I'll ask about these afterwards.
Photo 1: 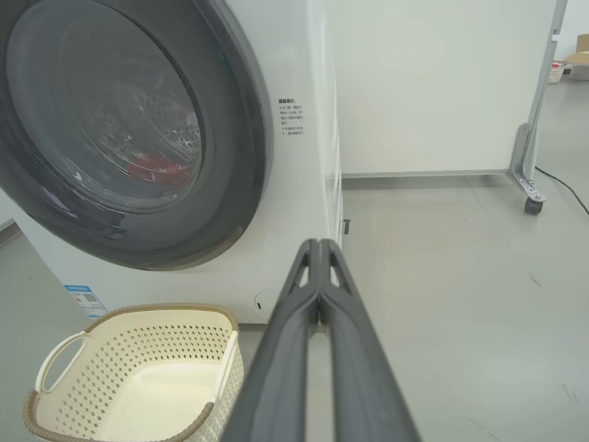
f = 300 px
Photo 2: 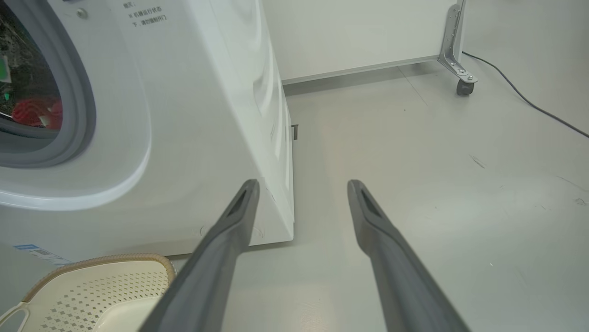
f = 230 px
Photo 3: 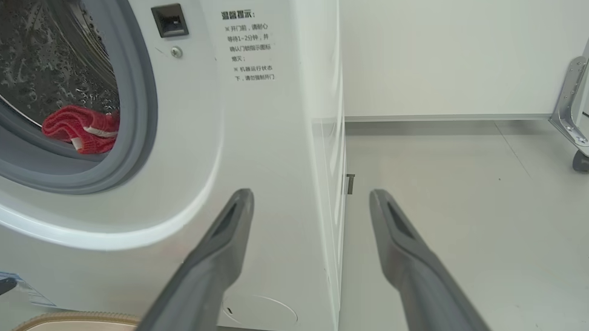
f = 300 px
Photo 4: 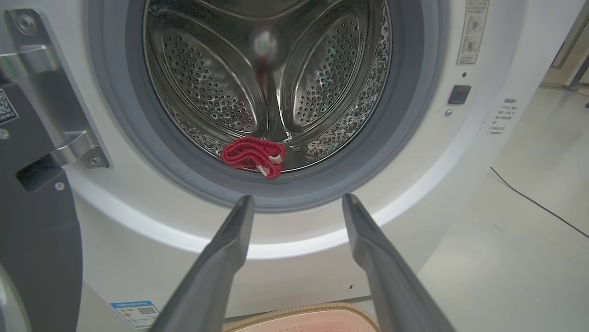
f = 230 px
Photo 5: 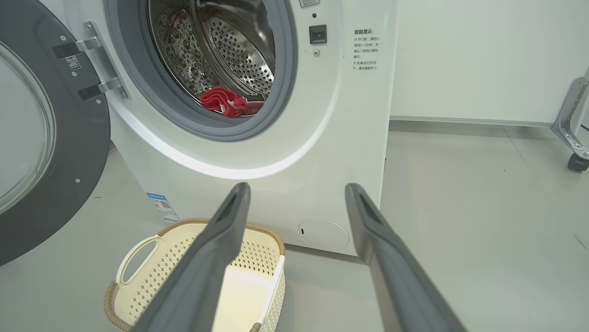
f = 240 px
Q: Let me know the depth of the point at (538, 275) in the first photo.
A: 649 mm
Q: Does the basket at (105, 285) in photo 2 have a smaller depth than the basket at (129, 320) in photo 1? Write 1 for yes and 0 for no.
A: 1
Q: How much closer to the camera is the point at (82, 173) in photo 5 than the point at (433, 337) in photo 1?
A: 174 mm
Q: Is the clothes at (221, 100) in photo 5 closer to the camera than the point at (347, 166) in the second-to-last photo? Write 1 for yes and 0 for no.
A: 0
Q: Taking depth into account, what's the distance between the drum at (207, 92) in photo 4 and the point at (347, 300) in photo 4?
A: 549 mm
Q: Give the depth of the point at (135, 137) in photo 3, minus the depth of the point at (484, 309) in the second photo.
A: -59 mm
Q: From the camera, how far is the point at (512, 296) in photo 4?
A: 500 mm
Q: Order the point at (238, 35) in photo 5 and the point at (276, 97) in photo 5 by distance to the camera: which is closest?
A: The point at (276, 97) in photo 5
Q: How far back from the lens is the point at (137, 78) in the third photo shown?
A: 228 mm
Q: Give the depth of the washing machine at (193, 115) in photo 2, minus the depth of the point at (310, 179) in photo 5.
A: -186 mm
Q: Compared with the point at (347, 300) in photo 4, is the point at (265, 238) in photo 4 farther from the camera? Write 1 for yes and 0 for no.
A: 0
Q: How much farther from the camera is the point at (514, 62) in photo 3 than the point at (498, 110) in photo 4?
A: 442 mm
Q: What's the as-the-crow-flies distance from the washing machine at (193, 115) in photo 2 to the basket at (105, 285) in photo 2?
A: 376 mm
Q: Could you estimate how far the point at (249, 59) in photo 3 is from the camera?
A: 191 mm
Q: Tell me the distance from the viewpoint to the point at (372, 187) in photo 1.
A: 1067 mm
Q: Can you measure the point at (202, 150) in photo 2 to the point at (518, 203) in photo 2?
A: 577 mm
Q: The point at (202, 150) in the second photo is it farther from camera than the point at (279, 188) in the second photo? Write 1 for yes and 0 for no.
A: 0
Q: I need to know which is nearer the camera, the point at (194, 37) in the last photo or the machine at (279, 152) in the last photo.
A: The machine at (279, 152) in the last photo
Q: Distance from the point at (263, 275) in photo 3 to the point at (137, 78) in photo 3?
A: 235 mm
